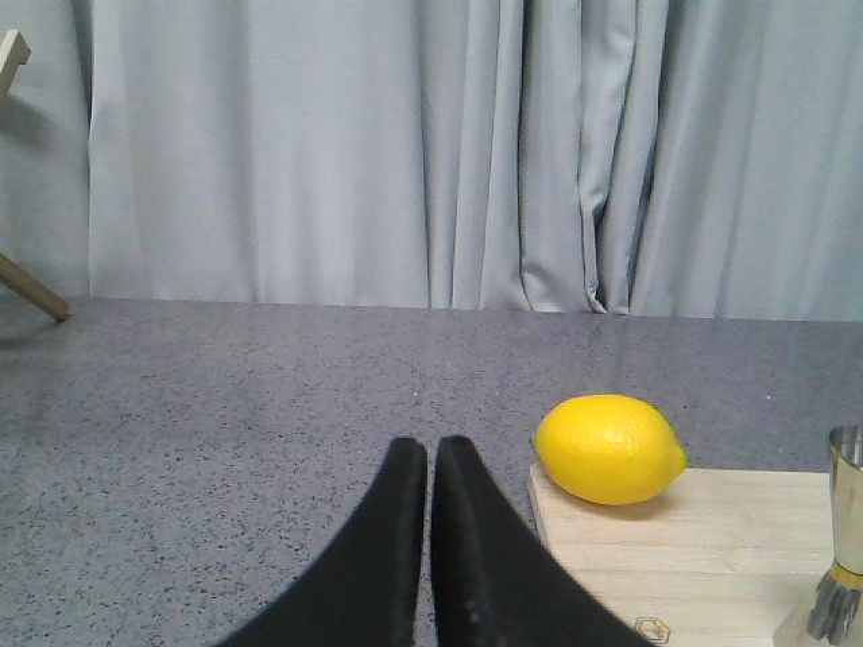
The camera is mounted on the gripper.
Q: How wide does the lemon at (607, 446) measure?
A: 7.8 cm
